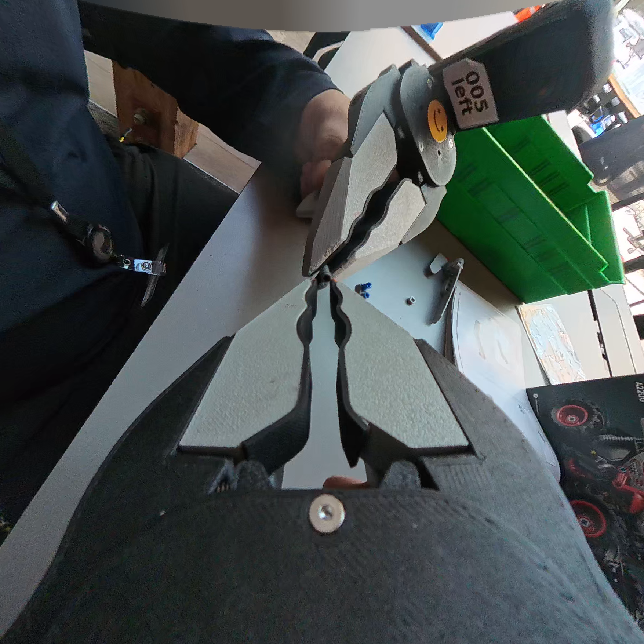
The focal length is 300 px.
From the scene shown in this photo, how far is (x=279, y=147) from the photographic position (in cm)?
26.6

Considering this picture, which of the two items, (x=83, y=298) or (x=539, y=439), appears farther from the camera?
(x=539, y=439)

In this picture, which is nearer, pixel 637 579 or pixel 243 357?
pixel 243 357

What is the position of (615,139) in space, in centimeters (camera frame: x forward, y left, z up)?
(126.0, -129.5, 80.7)

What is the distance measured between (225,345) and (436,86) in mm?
213

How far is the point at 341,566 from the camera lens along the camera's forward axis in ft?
0.149

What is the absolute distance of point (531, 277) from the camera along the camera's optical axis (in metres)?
0.370

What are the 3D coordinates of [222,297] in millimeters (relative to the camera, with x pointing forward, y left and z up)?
(206, 69, 17)

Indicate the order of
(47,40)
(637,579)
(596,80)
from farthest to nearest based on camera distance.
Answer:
(637,579)
(47,40)
(596,80)

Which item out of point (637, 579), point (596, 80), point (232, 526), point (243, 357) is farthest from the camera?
point (637, 579)

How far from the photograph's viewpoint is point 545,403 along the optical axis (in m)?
0.315

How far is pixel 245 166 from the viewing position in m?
1.272

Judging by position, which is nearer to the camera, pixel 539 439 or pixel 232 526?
pixel 232 526

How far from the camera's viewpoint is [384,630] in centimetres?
4.0

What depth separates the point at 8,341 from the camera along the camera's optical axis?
206mm

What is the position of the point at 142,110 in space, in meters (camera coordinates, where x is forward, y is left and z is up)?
(0.871, 0.541, 0.641)

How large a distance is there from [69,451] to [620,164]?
1.885 metres

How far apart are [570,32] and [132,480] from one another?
22.9 centimetres

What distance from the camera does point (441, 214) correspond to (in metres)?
0.363

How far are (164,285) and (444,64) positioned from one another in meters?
0.328

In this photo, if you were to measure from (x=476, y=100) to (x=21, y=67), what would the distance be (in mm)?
269

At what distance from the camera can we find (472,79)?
0.170 m

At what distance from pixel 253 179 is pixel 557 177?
0.464m
